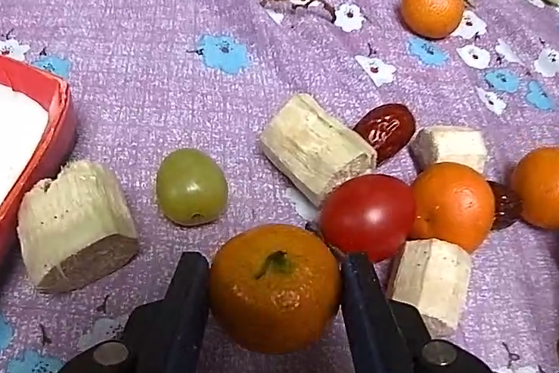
Using pixel coordinates with the origin at the top-left corner, does the green grape at pixel column 189, row 186 have a smaller x value than the tomato at pixel column 370, row 210? Answer: yes
Were the wrist camera rolled upside down about its lens axis, would the green grape at pixel column 189, row 186 show up to the right or left of the tomato at pixel column 370, row 210? Answer: right
